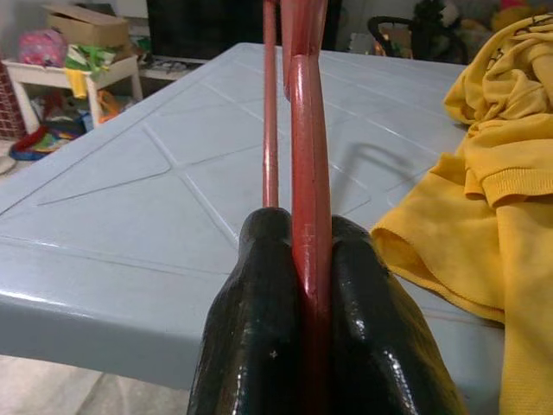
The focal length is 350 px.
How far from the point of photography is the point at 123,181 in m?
0.24

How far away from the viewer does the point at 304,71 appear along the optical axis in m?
0.09

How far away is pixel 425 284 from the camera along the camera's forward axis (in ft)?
0.56

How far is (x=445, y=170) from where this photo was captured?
0.26 metres

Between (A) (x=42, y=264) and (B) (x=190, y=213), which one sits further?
(B) (x=190, y=213)

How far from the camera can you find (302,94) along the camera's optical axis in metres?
0.08

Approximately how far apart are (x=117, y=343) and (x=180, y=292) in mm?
32

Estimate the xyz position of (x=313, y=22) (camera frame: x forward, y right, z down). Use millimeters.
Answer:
(87, 8, -46)

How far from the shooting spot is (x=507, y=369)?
13.5cm

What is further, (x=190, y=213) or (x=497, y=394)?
(x=190, y=213)

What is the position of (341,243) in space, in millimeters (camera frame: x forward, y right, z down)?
(71, 12, 7)

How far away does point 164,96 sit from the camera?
16.27 inches

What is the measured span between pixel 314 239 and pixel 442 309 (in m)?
0.13

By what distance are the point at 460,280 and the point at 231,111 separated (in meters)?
0.29

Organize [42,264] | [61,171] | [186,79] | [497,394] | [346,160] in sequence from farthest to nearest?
[186,79], [346,160], [61,171], [42,264], [497,394]

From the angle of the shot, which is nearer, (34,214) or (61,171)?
(34,214)

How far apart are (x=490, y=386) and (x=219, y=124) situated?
0.963 feet

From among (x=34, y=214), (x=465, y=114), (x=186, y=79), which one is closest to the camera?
(x=34, y=214)

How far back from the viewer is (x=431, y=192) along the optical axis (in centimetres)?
23.4

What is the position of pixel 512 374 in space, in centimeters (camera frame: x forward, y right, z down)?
(13.2, 8.7, 6.3)

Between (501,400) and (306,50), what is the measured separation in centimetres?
13.9

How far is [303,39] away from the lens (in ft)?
0.29

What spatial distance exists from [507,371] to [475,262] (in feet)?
0.19
